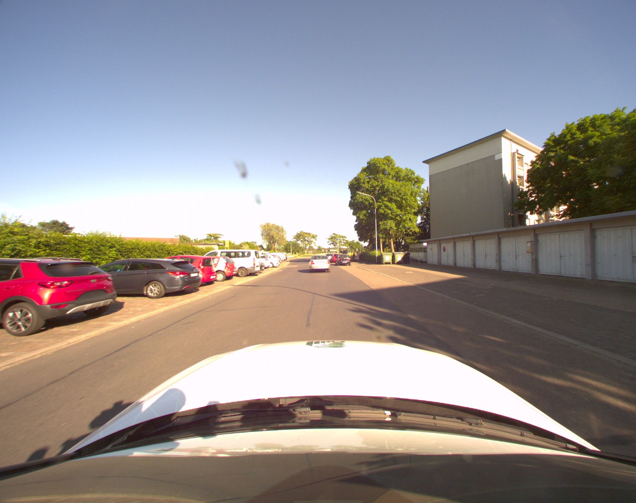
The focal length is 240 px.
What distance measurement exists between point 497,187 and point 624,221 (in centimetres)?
2502

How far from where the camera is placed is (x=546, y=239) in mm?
13163

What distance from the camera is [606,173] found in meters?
17.2

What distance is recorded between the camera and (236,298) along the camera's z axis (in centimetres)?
869

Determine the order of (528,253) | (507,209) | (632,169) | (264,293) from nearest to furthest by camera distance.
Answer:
(264,293)
(528,253)
(632,169)
(507,209)

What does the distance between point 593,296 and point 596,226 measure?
5.85m

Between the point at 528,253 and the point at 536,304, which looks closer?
the point at 536,304

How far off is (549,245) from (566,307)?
9.40 meters

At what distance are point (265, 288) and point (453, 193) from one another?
35.4 m

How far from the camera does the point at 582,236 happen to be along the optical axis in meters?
11.3

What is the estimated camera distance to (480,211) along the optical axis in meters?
33.0

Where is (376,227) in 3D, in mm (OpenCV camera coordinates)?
(6663, -2743, 29614)

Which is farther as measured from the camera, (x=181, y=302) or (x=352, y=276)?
(x=352, y=276)

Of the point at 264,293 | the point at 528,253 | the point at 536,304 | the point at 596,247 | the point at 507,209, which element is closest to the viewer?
the point at 536,304

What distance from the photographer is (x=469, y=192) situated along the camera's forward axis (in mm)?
34220

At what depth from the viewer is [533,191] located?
2700cm

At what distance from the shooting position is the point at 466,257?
20.7 meters

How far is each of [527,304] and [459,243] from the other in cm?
1661

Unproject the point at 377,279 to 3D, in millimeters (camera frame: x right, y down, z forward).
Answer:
(3159, 1649, 13636)

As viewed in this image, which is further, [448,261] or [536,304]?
[448,261]

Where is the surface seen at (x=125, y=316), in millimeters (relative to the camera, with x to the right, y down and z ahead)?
(-5181, 1711, 6256)

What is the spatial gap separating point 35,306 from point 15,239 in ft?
23.5

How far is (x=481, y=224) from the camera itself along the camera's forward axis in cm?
3290
